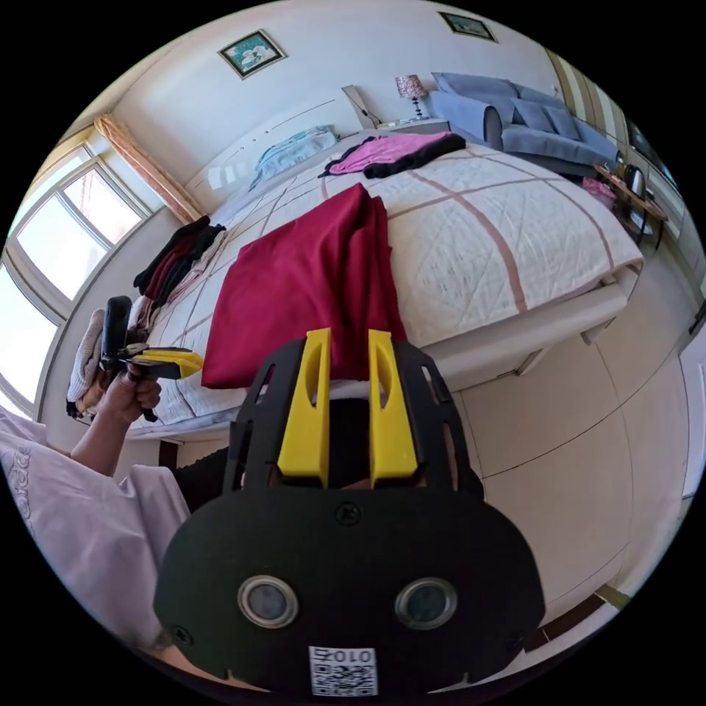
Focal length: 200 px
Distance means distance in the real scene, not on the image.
| distance pixel column 493, row 396 to pixel column 351, row 276 | 68 centimetres |
| distance pixel column 172, row 409 to pixel column 503, row 407 | 95 centimetres |
| distance pixel column 479, row 329 to pixel column 386, row 315 | 11 centimetres |
| pixel column 271, row 305 distance from viewpoint | 24 centimetres |
| pixel column 351, row 276 distance to camera | 18 centimetres |
